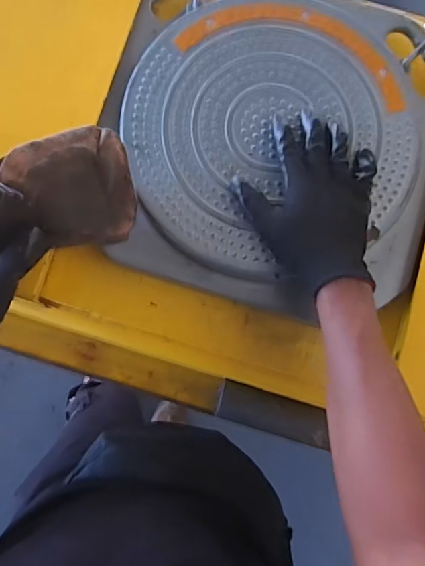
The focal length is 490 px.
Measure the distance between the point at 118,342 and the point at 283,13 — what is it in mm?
439

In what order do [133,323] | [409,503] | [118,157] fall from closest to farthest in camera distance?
[409,503] < [118,157] < [133,323]

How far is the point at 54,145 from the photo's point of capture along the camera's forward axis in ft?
1.495

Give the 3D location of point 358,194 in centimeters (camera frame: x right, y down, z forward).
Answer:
(15.5, -9.4, 54.3)

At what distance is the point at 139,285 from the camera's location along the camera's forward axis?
571mm

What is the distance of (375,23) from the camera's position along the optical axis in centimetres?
63.2

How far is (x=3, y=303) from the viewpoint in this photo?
45.7 centimetres

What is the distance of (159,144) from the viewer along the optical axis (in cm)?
55.5

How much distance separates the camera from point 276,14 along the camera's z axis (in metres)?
0.601

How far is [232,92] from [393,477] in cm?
43.1

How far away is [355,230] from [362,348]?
0.460ft

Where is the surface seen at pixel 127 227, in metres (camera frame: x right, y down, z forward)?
(-0.097, -0.063, 0.549)

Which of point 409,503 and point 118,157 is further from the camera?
point 118,157

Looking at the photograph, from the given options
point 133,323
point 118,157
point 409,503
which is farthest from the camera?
point 133,323

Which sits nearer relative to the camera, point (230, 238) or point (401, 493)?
point (401, 493)

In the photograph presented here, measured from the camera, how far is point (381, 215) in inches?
21.93

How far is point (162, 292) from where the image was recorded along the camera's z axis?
1.874 ft

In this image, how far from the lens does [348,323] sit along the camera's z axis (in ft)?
1.506

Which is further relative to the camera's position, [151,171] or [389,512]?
[151,171]

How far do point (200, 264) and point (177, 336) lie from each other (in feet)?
0.299

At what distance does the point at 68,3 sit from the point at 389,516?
25.50 inches

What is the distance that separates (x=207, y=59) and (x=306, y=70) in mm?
115

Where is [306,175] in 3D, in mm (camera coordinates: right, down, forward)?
(97, -112, 527)
